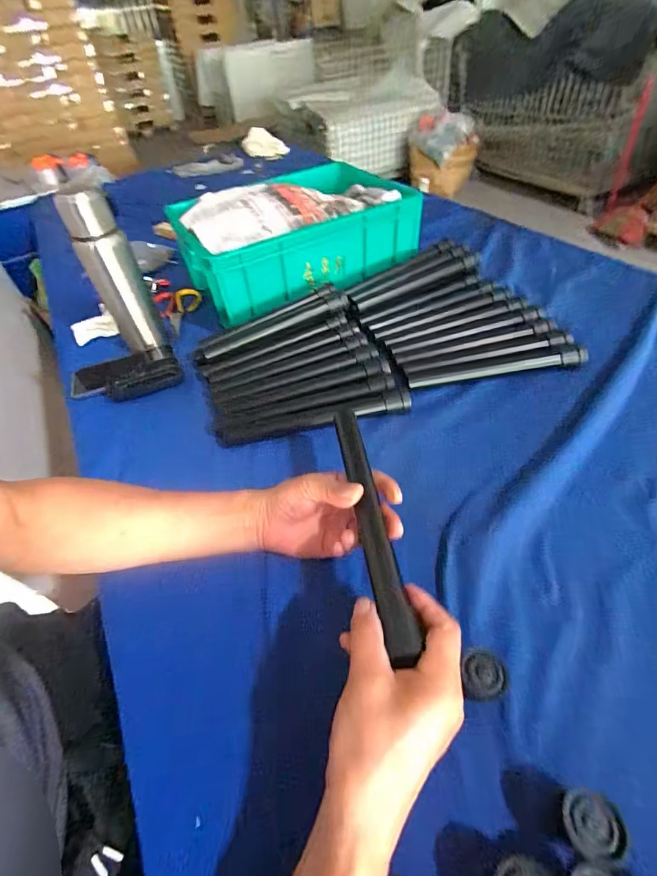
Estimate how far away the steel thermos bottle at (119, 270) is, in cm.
62.0
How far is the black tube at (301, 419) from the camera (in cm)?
51.9
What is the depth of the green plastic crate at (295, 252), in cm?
75.8
